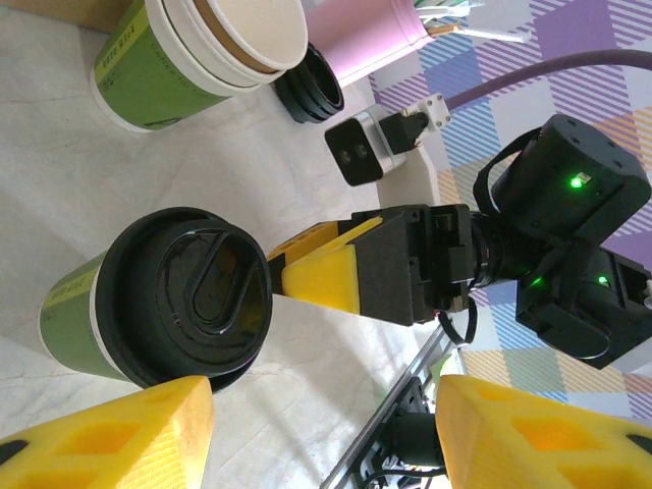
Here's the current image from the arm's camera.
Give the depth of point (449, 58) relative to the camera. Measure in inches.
26.4
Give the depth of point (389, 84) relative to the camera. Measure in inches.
28.9
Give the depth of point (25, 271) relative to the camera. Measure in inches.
9.1
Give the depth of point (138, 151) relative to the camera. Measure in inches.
12.0
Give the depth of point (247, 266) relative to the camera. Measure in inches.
8.0
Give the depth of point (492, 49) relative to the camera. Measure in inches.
25.0
